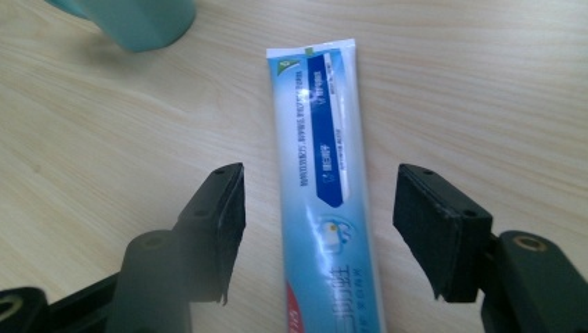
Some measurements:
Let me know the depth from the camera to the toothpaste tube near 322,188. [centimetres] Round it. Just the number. 13
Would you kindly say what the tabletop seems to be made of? It seems to be made of light-coloured wood, or a material with a wood-grain finish.
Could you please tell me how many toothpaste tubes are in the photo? Just one.
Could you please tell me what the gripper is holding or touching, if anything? The gripper does not appear to be holding or touching anything.
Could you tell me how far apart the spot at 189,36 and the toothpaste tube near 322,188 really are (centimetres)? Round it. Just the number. 18
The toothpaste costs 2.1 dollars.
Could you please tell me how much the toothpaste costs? The toothpaste costs 2.1 dollars.
